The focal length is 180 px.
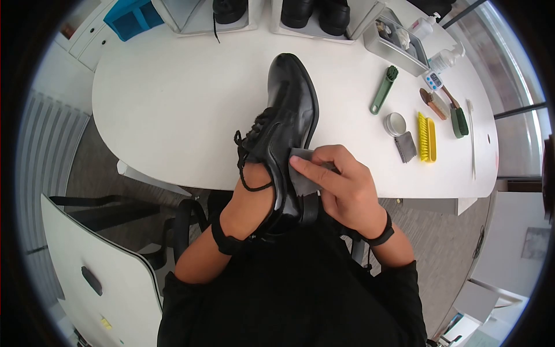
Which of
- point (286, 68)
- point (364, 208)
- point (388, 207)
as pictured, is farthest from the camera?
point (388, 207)

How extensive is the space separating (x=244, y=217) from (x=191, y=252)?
0.398 ft

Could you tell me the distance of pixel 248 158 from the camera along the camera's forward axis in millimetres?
220

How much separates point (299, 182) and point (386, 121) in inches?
11.51

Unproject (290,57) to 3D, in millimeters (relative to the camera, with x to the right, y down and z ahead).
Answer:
(7, -196, 235)

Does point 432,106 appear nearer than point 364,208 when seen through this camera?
No

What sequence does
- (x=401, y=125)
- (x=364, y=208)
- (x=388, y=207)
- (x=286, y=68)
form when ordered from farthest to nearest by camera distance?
(x=388, y=207) > (x=401, y=125) > (x=286, y=68) > (x=364, y=208)

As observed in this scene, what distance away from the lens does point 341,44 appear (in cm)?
35.1

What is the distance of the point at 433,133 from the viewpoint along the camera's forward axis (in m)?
0.361

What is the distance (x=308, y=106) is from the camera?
0.777 ft

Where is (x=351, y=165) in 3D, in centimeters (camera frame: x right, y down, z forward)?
(7.5, -1.6, 19.3)

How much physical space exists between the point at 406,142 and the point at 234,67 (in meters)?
0.442

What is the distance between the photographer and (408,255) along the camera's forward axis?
28.0cm

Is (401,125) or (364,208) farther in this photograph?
(401,125)

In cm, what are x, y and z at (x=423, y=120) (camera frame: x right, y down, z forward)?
(38.2, -16.4, 36.0)

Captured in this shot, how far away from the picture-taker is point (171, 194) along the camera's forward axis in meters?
0.945

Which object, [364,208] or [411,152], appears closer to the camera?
[364,208]

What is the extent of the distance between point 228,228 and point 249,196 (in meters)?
0.054

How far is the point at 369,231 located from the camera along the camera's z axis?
0.761 feet

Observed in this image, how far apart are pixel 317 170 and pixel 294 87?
0.422ft

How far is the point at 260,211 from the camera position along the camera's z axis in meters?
0.223

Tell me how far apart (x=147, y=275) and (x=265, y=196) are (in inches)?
13.90

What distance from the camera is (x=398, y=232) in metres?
0.289
